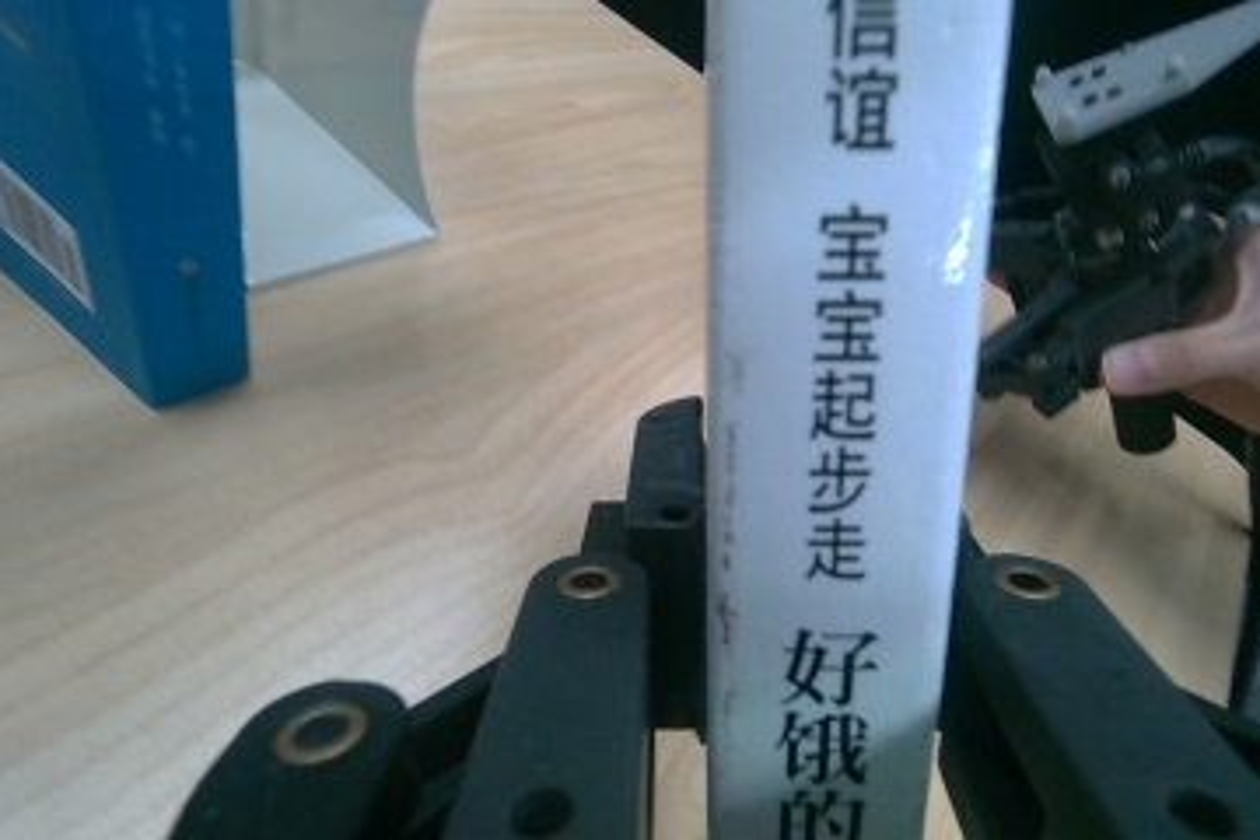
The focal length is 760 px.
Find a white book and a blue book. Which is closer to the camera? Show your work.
White book: pixel (855, 82), depth: about 5.1 cm
Blue book: pixel (85, 82), depth: about 14.6 cm
Compare the depths: 5.1 < 14.6
Answer: white book
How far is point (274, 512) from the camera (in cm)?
20.6
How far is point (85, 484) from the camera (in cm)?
19.2
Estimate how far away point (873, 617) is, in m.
0.062
